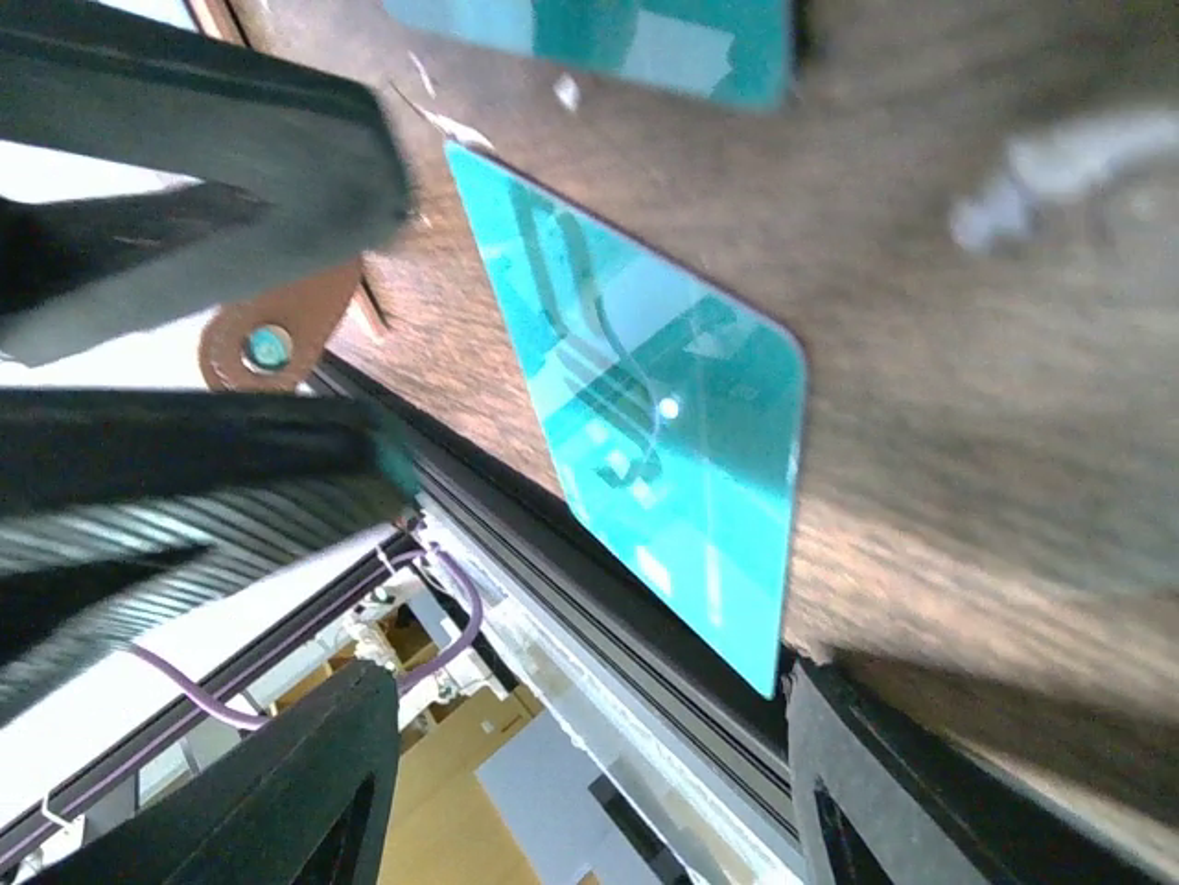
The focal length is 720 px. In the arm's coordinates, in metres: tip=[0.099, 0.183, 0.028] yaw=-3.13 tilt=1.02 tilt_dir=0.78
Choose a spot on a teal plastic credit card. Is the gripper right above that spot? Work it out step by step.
Teal plastic credit card: at (669, 391)
Going straight down, the gripper lands at: (732, 581)
Error right in the picture ≈ -0.017 m
Error up in the picture ≈ 0.031 m
Picture right, in the arm's axes = (cos(yaw), sin(yaw)) = (cos(-3.13), sin(-3.13)) = (-1.000, -0.012)
Picture up, in the arm's axes = (-sin(yaw), cos(yaw)) = (0.012, -1.000)
Move = error right × picture right + error up × picture up = -0.017 × (-1.000, -0.012) + 0.031 × (0.012, -1.000) = (0.017, -0.031) m
Target = tip + move = (0.099, 0.183) + (0.017, -0.031) = (0.116, 0.152) m
Length of the move = √(0.017² + (-0.031)²) = 0.035 m
Lined up (within 0.02 m)? 0.035 ≥ 0.02, so no
